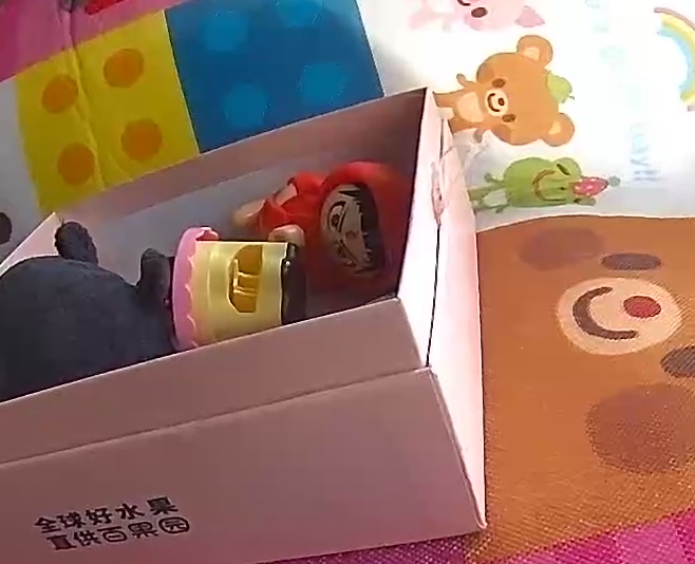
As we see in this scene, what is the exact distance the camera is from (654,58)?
367mm

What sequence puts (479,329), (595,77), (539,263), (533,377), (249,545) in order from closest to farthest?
(249,545) → (533,377) → (479,329) → (539,263) → (595,77)

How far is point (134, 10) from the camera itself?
1.366ft

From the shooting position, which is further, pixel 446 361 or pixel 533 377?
pixel 533 377

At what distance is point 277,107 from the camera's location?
401 mm

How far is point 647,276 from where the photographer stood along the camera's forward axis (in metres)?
0.277

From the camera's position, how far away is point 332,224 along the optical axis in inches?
11.98

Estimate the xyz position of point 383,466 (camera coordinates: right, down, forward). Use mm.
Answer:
(9, 43, 182)

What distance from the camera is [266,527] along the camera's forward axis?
19.5 cm

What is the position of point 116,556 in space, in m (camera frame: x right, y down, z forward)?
(-0.066, 0.077, 0.208)

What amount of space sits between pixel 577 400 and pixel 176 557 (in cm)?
12.3

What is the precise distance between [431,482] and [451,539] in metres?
0.019

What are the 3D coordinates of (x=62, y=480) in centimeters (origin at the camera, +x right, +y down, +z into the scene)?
(-7.6, 5.1, 19.7)

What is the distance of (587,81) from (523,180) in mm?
62

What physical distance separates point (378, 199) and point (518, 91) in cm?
13.1

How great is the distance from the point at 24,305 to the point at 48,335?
0.70 inches

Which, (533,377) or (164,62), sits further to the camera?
(164,62)

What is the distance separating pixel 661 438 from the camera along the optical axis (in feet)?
0.643

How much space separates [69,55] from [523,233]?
0.891 feet

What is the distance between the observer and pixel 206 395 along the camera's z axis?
0.591 feet

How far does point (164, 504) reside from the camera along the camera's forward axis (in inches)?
7.69

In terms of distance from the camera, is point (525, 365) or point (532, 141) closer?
point (525, 365)

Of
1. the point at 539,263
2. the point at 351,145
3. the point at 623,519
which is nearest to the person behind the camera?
the point at 623,519
